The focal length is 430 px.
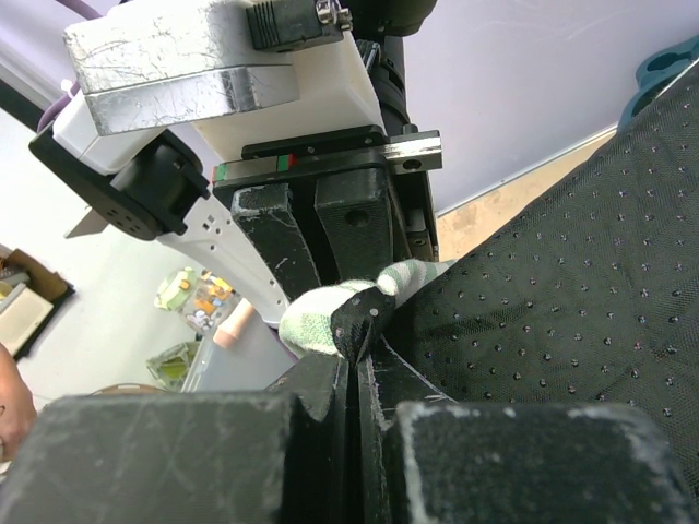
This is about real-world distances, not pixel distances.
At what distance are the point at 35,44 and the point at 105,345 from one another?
208.1cm

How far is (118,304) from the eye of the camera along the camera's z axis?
2.194 meters

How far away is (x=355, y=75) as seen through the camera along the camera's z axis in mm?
124

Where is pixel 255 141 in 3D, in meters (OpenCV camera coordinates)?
(-0.035, -0.043, 0.146)

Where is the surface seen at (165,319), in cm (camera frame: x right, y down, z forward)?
(-100.8, 26.5, 223.6)

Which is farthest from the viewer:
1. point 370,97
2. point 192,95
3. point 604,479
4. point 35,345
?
point 35,345

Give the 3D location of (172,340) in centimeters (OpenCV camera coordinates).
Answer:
(-100.7, 38.6, 231.2)

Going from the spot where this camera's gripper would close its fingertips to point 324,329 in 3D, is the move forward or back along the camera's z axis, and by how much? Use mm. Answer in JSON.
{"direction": "back", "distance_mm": 35}

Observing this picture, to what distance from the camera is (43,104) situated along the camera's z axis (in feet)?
2.159

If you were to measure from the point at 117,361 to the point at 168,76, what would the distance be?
2.711 m

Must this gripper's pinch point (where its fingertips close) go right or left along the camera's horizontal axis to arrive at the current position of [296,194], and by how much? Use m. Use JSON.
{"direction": "left", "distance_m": 0.019}

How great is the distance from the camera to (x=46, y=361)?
7.822 feet

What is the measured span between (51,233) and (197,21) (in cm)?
238.5

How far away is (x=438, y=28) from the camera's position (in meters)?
0.568

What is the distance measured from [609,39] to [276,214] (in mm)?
609

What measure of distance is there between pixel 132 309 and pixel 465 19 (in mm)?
2176

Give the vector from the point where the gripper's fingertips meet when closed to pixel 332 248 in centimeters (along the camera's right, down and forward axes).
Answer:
(-0.7, -2.5, -0.2)

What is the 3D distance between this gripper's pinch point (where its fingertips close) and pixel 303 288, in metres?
0.028

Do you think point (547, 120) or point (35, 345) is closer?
point (547, 120)

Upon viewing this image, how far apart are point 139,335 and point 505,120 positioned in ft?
7.374

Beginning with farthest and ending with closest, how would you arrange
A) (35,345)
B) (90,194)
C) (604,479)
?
(35,345), (90,194), (604,479)

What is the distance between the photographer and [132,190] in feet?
1.270

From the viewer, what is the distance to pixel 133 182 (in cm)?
38.8

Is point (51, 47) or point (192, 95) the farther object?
point (51, 47)

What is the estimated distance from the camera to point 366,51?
17.7 cm

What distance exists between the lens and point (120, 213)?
394 mm

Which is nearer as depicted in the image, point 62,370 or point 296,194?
point 296,194
